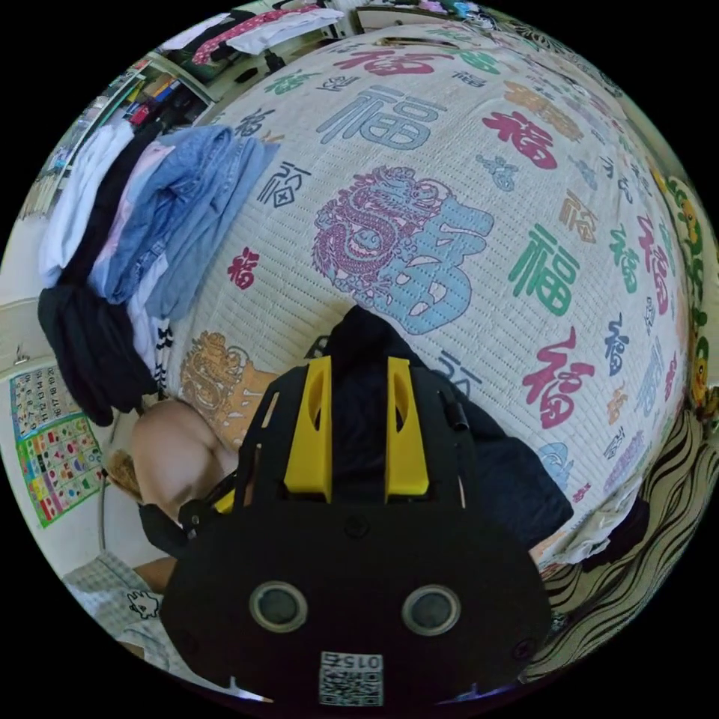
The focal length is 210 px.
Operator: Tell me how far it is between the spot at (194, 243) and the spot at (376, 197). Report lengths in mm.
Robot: About 226 millimetres, straight-line.
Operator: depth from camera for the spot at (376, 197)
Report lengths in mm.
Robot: I'd estimate 179 millimetres.
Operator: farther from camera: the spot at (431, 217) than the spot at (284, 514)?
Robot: Yes
